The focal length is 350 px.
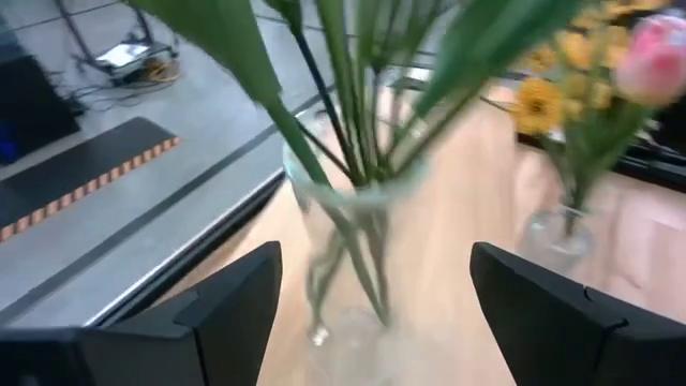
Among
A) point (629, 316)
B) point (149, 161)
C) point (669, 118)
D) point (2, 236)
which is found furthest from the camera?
point (149, 161)

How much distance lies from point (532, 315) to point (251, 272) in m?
0.07

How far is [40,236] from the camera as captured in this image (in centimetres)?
162.6

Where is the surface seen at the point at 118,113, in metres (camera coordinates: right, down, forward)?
(-1.622, -0.591, 2.450)

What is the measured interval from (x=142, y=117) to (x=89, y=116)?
1.170 ft

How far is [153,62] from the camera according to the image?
283.5cm

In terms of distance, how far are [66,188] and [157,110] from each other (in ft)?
2.88

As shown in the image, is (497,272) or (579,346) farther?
(497,272)

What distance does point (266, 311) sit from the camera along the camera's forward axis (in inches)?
3.59

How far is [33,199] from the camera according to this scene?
5.799ft

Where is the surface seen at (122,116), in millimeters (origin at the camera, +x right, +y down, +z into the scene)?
(-1570, -561, 2418)

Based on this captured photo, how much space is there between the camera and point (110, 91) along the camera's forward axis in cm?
266.6

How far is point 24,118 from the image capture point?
1956 millimetres

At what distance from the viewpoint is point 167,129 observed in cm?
234.0

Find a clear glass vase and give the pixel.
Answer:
(354, 257)

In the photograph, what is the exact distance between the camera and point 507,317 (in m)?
0.09

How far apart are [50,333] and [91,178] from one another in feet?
7.66

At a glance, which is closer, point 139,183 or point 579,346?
point 579,346
